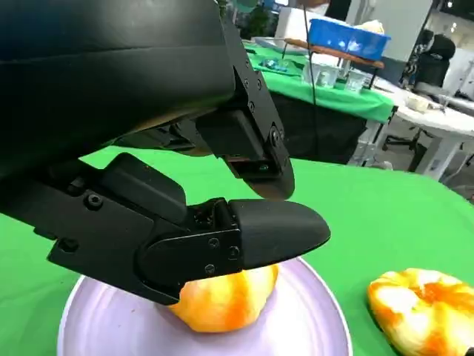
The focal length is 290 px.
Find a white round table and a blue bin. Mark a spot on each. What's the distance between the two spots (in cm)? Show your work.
White round table: pixel (437, 122), depth ~ 93.8 cm
Blue bin: pixel (348, 38), depth ~ 85.8 cm
Difference across the image ~ 39.7 cm
Depth difference = 93.8 - 85.8 = 8.0 cm
Total distance = sqrt(difference across the image**2 + depth difference**2) = sqrt(39.7**2 + 8.0**2) = 40.5 cm
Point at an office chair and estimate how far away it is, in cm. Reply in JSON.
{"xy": [401, 139], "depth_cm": 304.1}
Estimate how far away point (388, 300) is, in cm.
24.5
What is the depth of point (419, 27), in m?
1.06
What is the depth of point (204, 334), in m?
0.21
